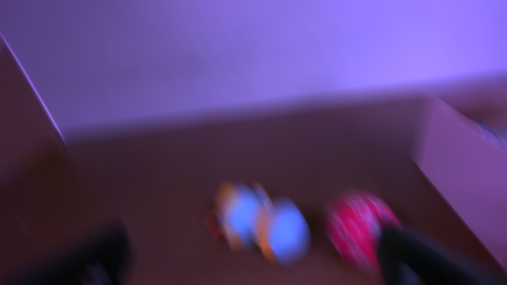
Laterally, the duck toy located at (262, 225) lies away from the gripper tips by 9 mm to the right.
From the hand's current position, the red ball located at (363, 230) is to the right.
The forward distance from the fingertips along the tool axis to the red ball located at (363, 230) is 100 mm.
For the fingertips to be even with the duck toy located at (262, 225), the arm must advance 131 mm.
